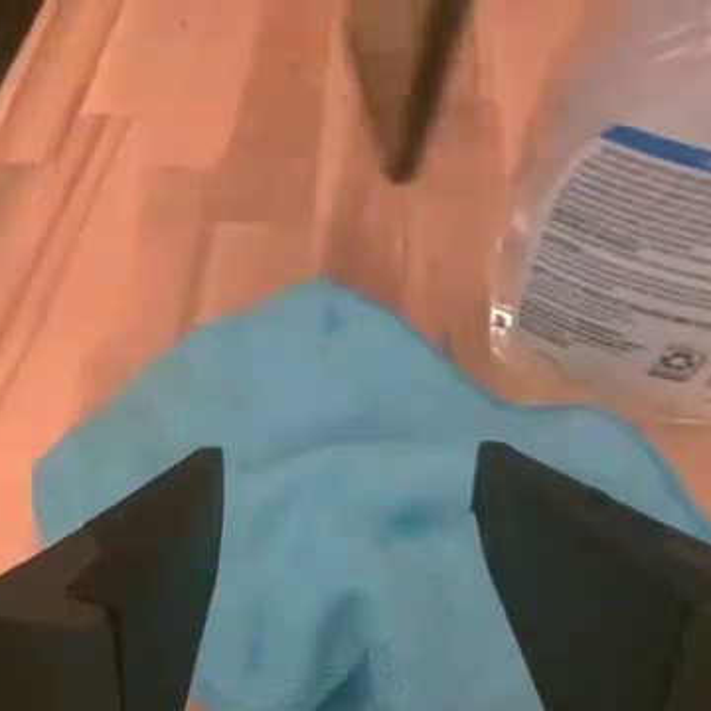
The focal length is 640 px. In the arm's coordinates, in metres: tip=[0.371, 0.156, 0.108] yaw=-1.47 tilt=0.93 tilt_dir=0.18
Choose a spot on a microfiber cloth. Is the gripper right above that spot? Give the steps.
Microfiber cloth: pixel (356, 623)
Spot straight below the gripper: (354, 602)
Offset right in the picture ≈ 0.000 m
Offset up in the picture ≈ -0.005 m
Picture right, in the arm's axes = (cos(yaw), sin(yaw)) = (cos(-1.47), sin(-1.47)) = (0.101, -0.995)
Picture up, in the arm's axes = (-sin(yaw), cos(yaw)) = (0.995, 0.101)
Move = offset right * picture right + offset up * picture up = 0.000 * (0.101, -0.995) + (-0.005) * (0.995, 0.101) = (-0.005, -0.001) m
New position = tip + move = (0.371, 0.156) + (-0.005, -0.001) = (0.366, 0.155) m
Length of the move = sqrt((-0.005)^2 + (-0.001)^2) = 0.005 m
Lined up (within 0.02 m)? 0.005 < 0.02, so yes
